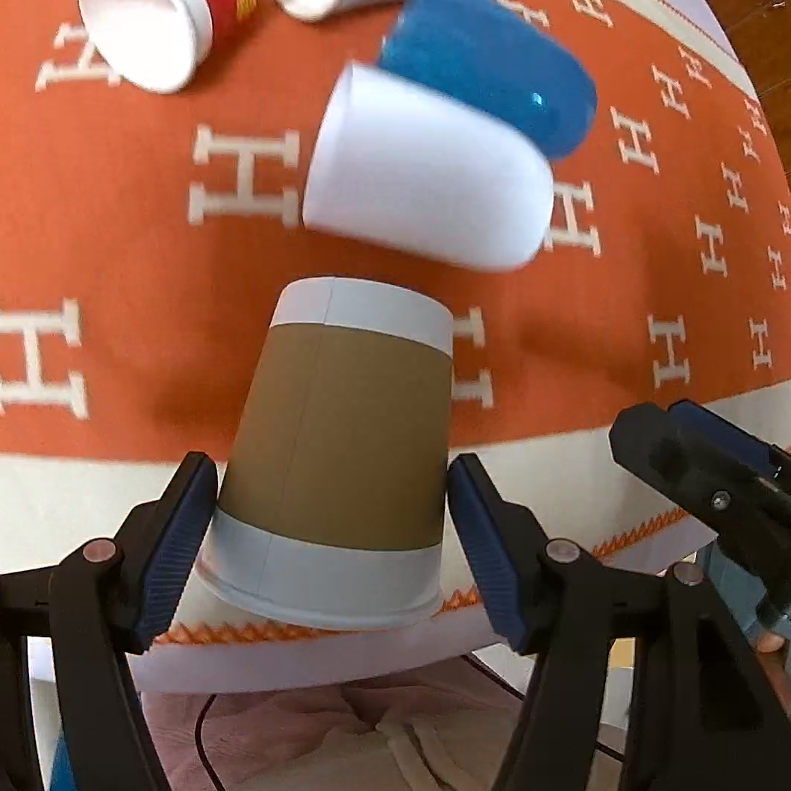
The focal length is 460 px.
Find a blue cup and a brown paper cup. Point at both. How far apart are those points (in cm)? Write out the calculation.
Blue cup: pixel (486, 62), depth ≈ 16.4 cm
Brown paper cup: pixel (345, 442), depth ≈ 10.3 cm
Gap in the image plane ≈ 15.5 cm
Depth gap = 16.4 - 10.3 = 6.1 cm
Total distance = sqrt(gap in the image plane^2 + depth gap^2) = sqrt(15.5^2 + 6.1^2) = 16.7 cm
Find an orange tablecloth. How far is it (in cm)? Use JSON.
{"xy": [46, 225], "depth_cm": 16.2}
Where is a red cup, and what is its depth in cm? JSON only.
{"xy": [173, 9], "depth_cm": 13.4}
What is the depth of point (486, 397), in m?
0.203
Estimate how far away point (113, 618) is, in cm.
6.1
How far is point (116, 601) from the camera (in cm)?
6.5
